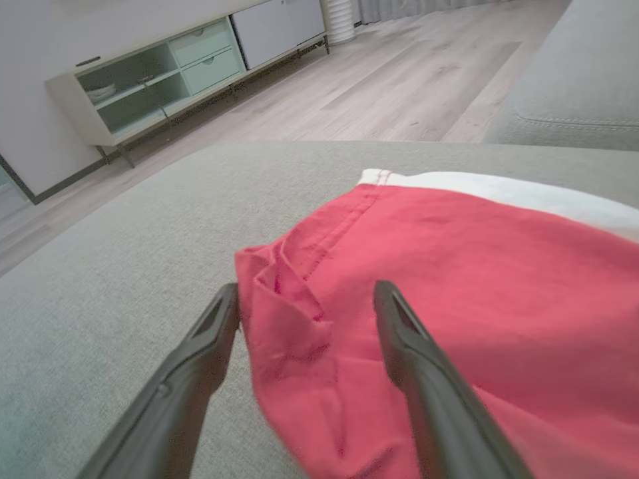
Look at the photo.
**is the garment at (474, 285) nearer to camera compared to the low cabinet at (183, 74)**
yes

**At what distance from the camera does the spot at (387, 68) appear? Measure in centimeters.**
Depth: 201.0cm.

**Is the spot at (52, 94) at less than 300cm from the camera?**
yes

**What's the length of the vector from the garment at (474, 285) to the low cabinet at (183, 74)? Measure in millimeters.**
Close to 2140mm.

